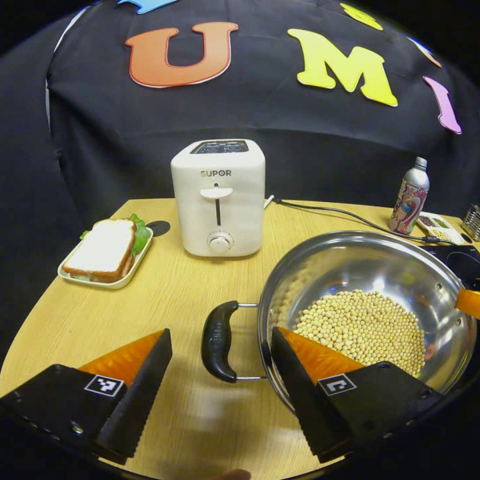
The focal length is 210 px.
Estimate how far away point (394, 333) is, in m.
0.171
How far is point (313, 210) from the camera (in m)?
0.423
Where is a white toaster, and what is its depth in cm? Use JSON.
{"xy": [219, 165], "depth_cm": 22.3}
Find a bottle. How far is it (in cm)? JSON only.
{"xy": [403, 211], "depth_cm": 31.2}
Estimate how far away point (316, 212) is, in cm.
41.8
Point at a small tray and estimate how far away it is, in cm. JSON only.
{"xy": [122, 282], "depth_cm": 24.9}
